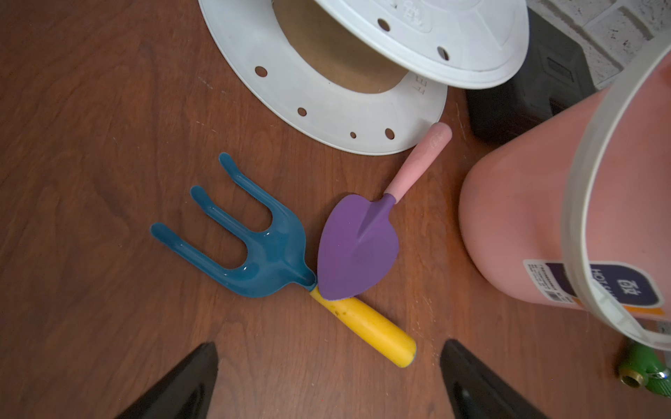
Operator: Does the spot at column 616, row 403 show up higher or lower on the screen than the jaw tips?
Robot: Lower
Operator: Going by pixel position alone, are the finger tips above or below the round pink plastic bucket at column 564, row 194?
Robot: Below
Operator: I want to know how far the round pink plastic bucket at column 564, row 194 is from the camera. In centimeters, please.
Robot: Around 15.4 centimetres
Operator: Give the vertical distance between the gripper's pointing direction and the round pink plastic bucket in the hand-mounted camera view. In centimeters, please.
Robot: 3.1 centimetres up
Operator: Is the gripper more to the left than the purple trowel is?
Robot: Yes
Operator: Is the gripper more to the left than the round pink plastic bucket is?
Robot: Yes
